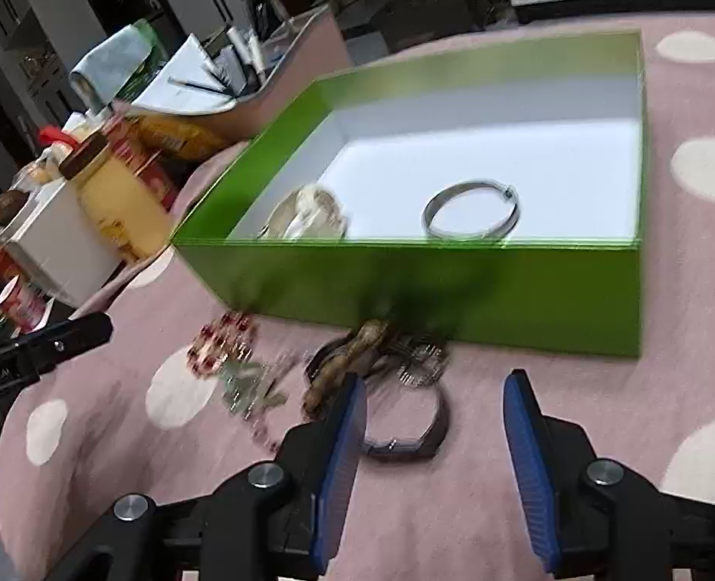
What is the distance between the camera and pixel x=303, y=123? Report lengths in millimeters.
around 386 mm
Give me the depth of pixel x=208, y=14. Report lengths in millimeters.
around 2585 mm
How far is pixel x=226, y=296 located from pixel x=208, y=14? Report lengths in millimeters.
around 3017 mm
